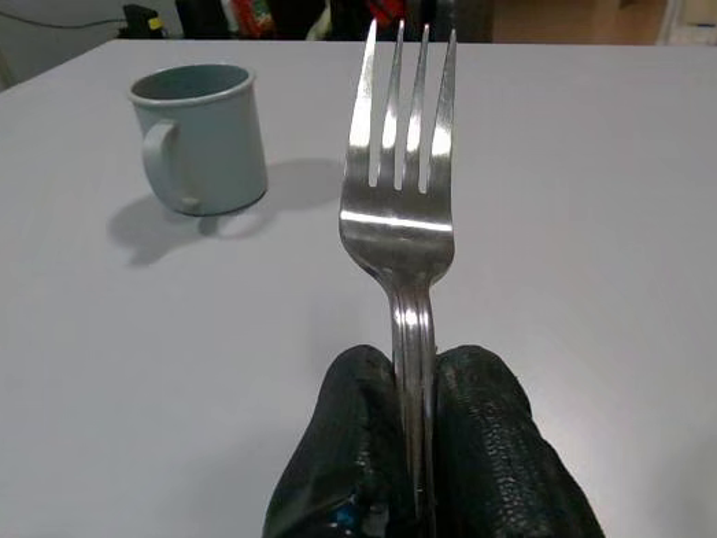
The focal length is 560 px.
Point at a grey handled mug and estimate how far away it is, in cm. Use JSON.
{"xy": [198, 110], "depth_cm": 32.5}
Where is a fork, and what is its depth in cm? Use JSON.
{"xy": [395, 218], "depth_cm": 12.0}
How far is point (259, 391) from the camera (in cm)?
25.4
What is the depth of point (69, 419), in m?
0.249
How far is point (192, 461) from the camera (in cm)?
22.7
